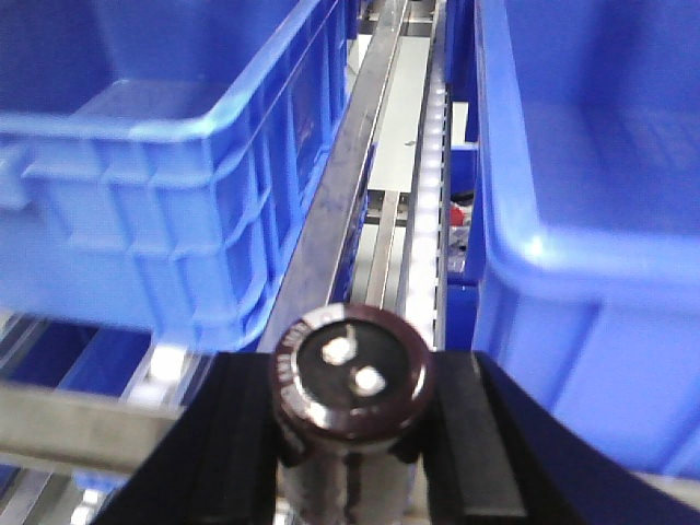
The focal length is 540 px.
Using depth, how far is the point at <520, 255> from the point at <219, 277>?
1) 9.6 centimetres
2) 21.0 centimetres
2) 21.0 centimetres
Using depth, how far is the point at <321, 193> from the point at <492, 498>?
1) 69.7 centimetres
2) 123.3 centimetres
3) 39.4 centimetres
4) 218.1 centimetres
3) 39.4 centimetres
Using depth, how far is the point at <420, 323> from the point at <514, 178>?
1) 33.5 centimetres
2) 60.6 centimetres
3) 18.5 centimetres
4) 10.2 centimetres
3) 18.5 centimetres
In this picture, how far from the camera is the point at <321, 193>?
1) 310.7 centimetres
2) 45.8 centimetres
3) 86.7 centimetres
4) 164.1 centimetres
2) 45.8 centimetres
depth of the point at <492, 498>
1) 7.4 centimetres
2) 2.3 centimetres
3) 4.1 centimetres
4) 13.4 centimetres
1) 7.4 centimetres
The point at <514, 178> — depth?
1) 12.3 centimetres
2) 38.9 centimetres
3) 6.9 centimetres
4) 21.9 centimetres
4) 21.9 centimetres
